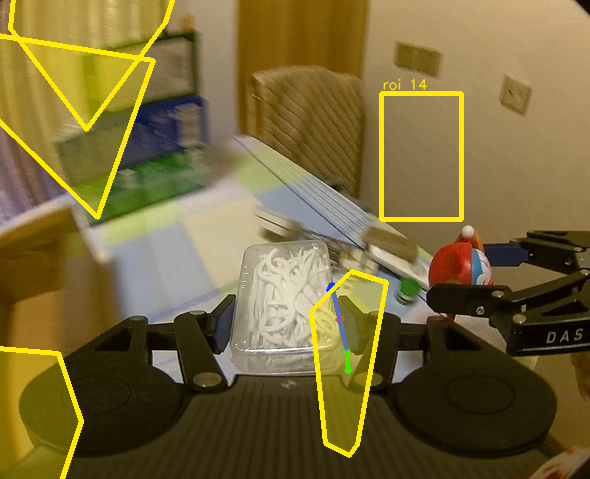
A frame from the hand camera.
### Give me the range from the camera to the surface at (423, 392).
5.1 cm

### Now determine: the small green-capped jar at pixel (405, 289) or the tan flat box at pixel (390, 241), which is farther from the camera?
the tan flat box

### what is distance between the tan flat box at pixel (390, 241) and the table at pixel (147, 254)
38.2 cm

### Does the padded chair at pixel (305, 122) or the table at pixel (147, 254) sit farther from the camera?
the padded chair

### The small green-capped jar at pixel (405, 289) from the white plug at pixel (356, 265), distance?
7.8 cm

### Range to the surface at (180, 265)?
38.2 cm

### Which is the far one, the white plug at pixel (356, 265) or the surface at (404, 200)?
the surface at (404, 200)

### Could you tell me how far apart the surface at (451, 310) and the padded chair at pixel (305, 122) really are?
73.9 cm

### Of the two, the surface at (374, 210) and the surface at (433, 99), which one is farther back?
the surface at (374, 210)

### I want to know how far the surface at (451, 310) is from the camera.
14.2 cm

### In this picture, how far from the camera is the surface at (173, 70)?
36.4 cm

